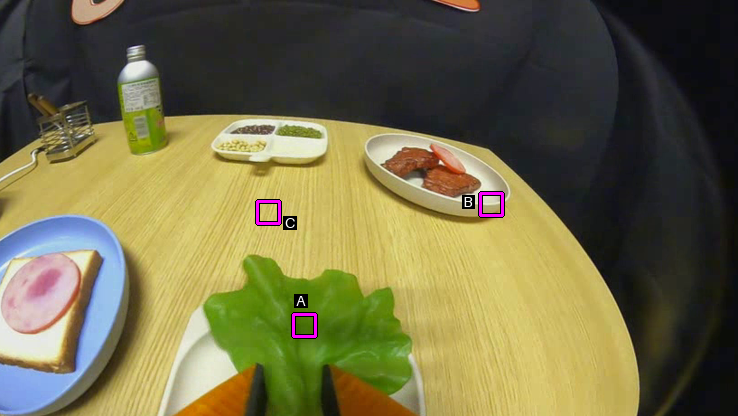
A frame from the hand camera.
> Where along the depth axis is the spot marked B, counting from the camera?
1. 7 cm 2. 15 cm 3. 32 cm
3. 32 cm
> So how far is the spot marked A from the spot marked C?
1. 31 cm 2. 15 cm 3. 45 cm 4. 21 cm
2. 15 cm
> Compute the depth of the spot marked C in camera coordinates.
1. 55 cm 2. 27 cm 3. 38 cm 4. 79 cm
2. 27 cm
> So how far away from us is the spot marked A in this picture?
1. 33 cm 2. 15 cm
2. 15 cm
